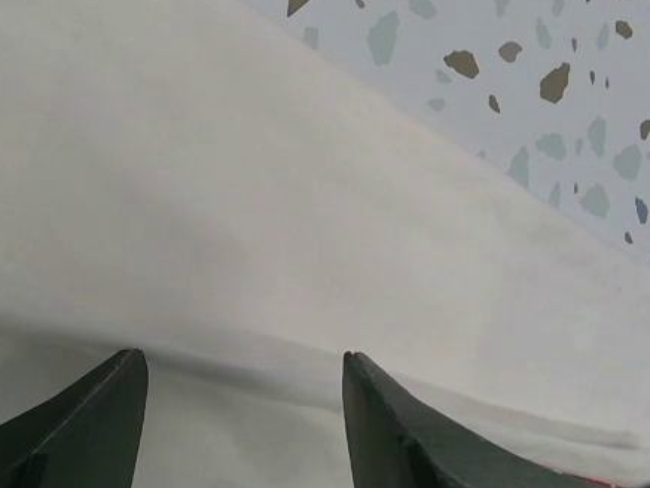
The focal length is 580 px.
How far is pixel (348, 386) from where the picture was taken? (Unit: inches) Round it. approx. 5in
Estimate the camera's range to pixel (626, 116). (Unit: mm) approx. 312mm
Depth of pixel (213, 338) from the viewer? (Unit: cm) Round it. approx. 19cm
